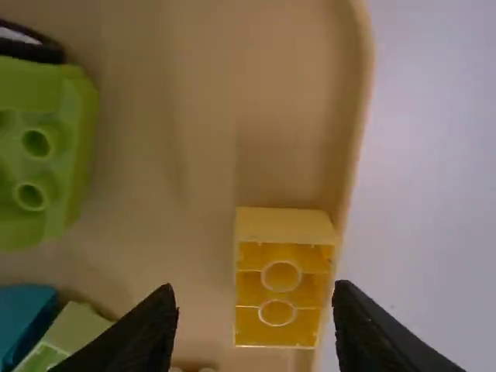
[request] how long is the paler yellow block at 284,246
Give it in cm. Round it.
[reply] 5
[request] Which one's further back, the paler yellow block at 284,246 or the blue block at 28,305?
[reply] blue block
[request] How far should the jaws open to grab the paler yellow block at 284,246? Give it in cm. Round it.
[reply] 3
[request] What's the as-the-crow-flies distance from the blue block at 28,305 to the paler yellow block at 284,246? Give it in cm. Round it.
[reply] 11
